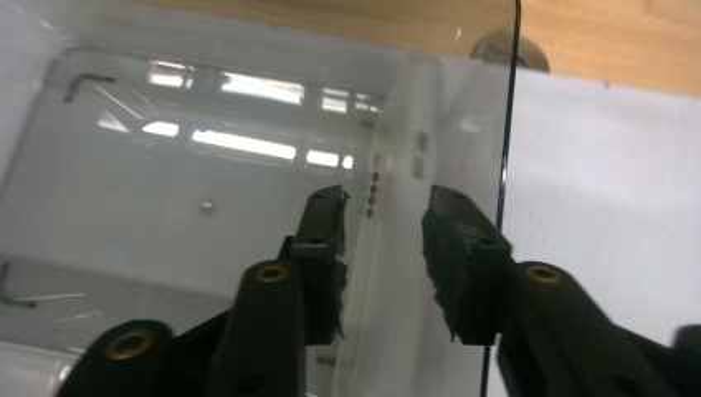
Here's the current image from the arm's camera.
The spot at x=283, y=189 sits 19.3 cm from the camera.
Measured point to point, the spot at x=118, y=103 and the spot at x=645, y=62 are 33.0 cm apart.
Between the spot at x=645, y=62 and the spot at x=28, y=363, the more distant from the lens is the spot at x=645, y=62.
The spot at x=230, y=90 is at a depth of 20.4 cm.
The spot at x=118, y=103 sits 20.2 cm from the camera.
